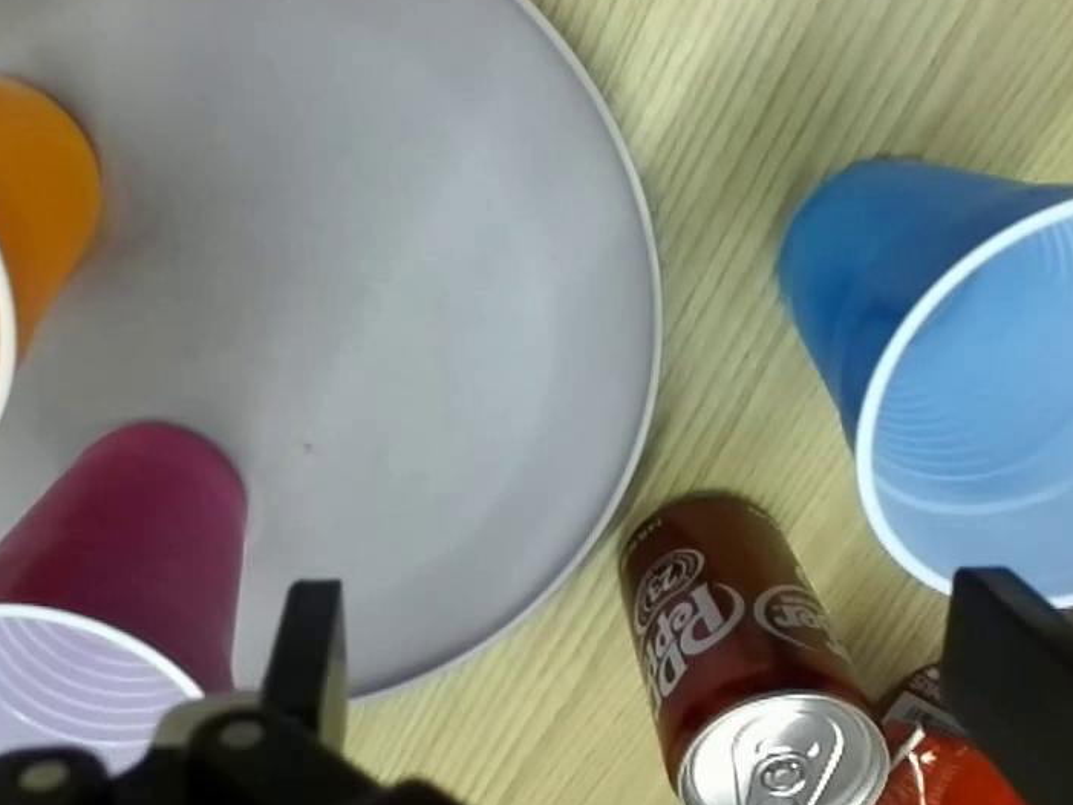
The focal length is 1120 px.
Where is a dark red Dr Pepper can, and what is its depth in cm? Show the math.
Location: (775, 752)
Edges: (652, 714), (833, 635)
Span in pixels = sqrt((833 - 652)^2 + (714 - 635)^2) = 197 px
Actual span ≈ 5.2 cm
Distance from the camera = focal length * actual span / span in pixels = 1120 * 5.2 / 197 = 29.6 cm
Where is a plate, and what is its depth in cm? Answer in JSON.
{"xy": [360, 300], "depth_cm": 33.6}
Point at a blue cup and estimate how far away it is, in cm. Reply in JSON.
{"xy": [1069, 334], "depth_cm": 28.4}
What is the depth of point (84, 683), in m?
0.32
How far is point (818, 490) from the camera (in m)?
0.37
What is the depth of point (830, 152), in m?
0.32
